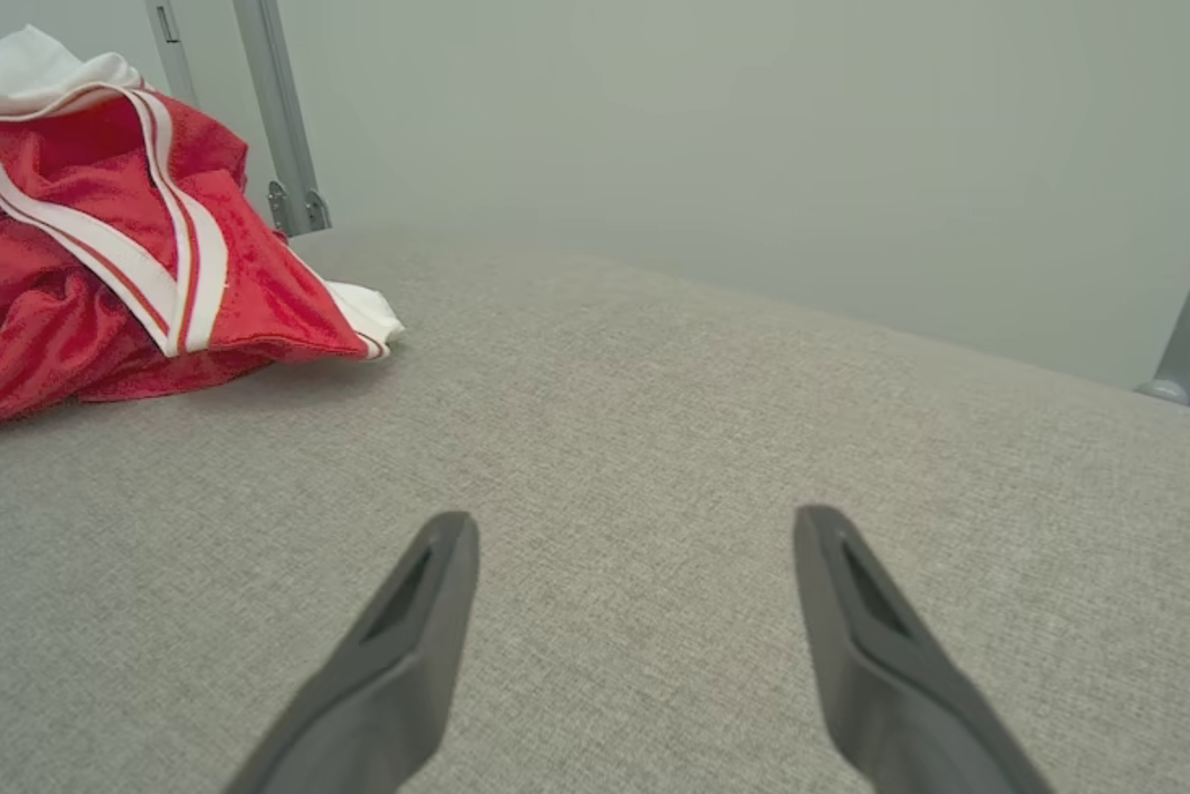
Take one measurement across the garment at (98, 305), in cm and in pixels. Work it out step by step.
Actual span ≈ 15.8 cm
Edge pixels: (23, 413), (223, 127)
Span in the image = √((223 - 23)² + (413 - 127)²) = 349 px
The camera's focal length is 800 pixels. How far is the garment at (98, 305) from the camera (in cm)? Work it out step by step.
Depth = focal length × actual span / span in the image = 800 × 15.8 / 349 = 36.2 cm
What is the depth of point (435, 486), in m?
0.290
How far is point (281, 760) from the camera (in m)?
0.070
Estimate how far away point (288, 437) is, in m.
0.322
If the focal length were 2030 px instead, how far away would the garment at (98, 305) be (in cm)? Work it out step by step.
Depth = focal length × actual span / span in the image = 2030 × 15.8 / 349 = 91.9 cm
